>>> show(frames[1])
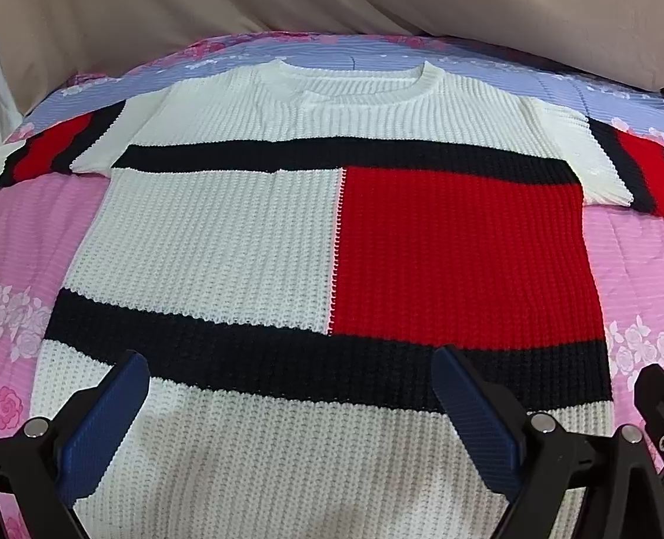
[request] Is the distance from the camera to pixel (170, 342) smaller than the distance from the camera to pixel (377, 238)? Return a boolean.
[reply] true
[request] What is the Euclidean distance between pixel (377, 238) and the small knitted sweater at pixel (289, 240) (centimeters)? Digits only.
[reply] 6.7
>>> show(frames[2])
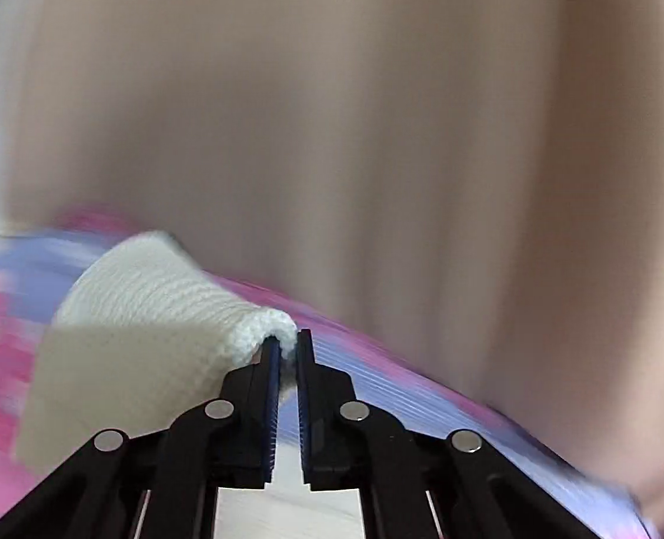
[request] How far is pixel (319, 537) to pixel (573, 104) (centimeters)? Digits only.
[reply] 45.9
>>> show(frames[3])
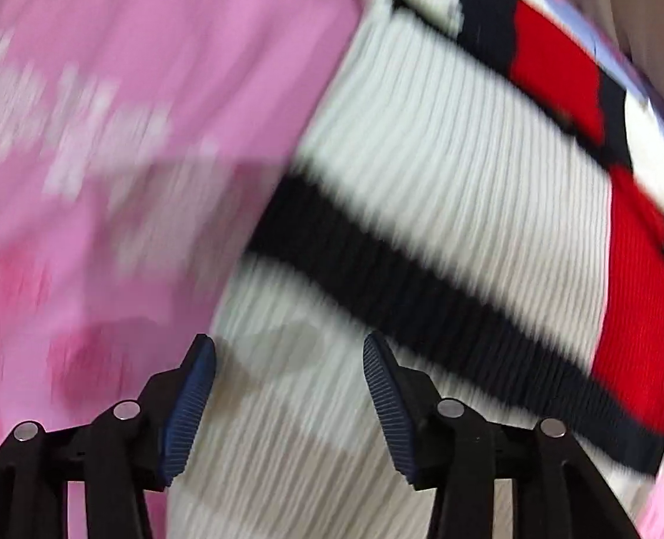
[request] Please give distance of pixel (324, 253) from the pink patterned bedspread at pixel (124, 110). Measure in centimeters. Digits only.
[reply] 11.5
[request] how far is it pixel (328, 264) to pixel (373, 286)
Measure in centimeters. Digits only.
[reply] 2.1
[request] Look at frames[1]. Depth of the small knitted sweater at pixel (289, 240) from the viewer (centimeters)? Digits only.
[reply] 27.3
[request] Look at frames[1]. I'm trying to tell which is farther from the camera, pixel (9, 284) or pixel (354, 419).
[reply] pixel (9, 284)
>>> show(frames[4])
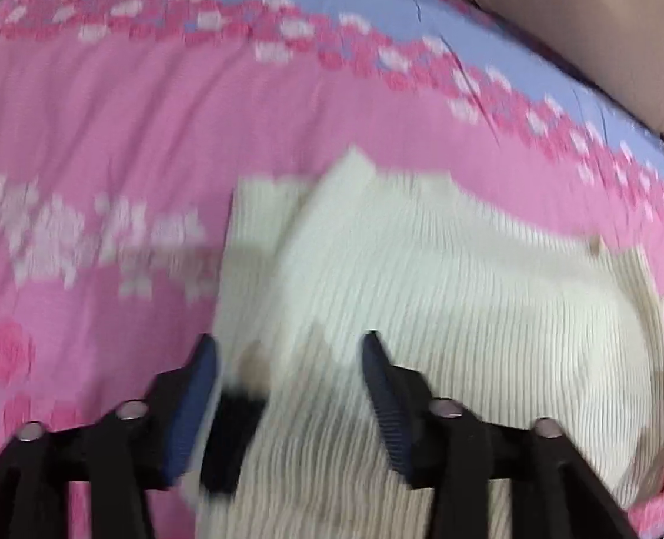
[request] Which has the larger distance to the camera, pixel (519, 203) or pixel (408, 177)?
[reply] pixel (519, 203)
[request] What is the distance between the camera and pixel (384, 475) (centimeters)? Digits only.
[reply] 14.6
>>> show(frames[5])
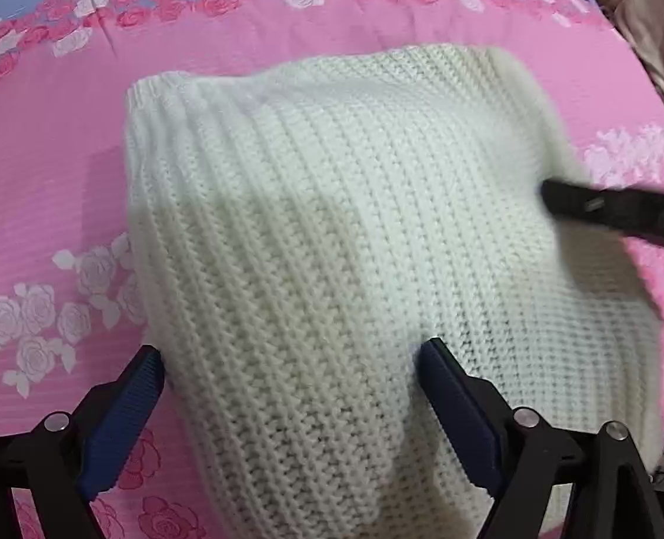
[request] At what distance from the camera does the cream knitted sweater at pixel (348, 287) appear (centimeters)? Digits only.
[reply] 11.0
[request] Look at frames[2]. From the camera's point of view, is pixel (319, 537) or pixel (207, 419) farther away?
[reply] pixel (319, 537)
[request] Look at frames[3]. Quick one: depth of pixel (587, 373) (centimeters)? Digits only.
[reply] 18.0
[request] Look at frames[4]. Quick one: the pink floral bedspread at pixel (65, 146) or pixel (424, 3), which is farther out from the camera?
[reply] pixel (424, 3)
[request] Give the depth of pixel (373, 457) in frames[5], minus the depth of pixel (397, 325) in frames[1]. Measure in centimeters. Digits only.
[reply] -13.4
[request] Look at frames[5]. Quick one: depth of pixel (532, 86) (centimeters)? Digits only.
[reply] 16.5
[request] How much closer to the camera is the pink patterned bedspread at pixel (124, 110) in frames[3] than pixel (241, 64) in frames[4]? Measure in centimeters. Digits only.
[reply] 12.9
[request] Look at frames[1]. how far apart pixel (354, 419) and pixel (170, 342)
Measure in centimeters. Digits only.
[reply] 12.8
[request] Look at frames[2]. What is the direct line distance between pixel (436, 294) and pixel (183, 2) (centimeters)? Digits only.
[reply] 40.5
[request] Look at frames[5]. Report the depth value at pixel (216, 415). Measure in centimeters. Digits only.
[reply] 9.9
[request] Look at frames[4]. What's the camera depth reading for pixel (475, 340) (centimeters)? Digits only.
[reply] 19.0
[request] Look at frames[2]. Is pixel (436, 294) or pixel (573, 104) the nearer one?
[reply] pixel (573, 104)
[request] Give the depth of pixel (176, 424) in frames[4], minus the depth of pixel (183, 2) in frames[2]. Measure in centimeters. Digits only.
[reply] -17.7
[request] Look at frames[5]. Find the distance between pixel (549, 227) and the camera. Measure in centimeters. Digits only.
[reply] 14.8
